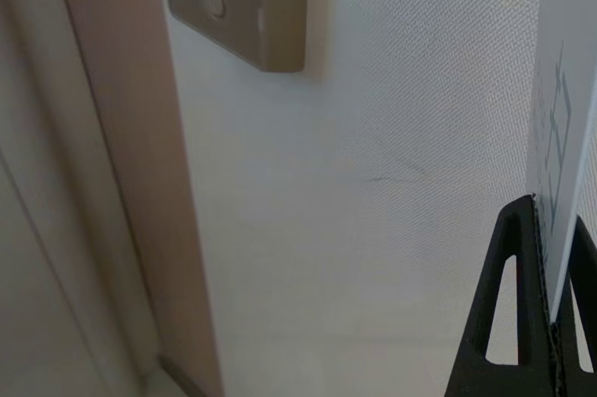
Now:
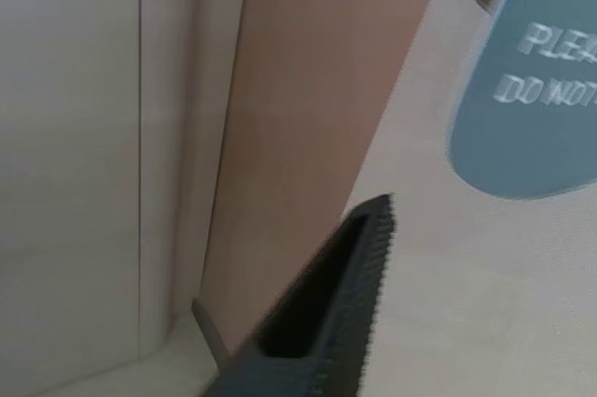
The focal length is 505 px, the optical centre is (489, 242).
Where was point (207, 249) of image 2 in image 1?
[148, 305]
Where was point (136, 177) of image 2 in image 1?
[42, 255]
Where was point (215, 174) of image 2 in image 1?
[125, 234]
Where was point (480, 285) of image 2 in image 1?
[277, 241]
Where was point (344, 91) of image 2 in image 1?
[178, 123]
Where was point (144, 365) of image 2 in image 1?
out of view
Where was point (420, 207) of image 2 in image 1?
[220, 196]
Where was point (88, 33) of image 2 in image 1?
out of view
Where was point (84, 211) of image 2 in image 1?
[4, 299]
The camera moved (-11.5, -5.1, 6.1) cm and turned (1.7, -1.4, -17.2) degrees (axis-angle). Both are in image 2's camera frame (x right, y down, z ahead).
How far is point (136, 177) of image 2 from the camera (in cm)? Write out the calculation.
Match in image 1: (42, 255)
Lens distortion: too large to triangulate
Estimated depth ≈ 55.2 cm
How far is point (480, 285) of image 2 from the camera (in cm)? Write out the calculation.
Match in image 1: (277, 241)
Lens distortion: small
Without the rotation = (277, 241) rotated by (-1.7, 1.4, 17.2) degrees = (299, 196)
Parallax in x = 299 - 480 = -181 px
Pixels from centre = 299 - 489 = -190 px
Depth = (focal length · move right - pixels from centre · move ahead) / parallax = (505 · (-11.5) - (-190) · 6.1) / (-181) = (-5807.5 - (-1159)) / (-181) = -4648.5 / (-181) = 25.7 cm
